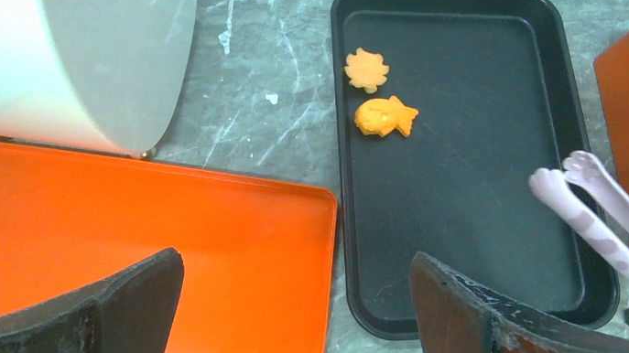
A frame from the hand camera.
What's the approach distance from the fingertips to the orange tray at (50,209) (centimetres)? 13.0 cm.
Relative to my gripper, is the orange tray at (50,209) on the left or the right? Left.
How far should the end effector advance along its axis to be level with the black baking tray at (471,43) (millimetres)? 322 mm.
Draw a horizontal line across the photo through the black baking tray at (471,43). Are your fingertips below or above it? Below.
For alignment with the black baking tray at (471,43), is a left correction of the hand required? Nope.
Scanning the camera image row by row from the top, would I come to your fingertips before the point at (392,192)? Nope.
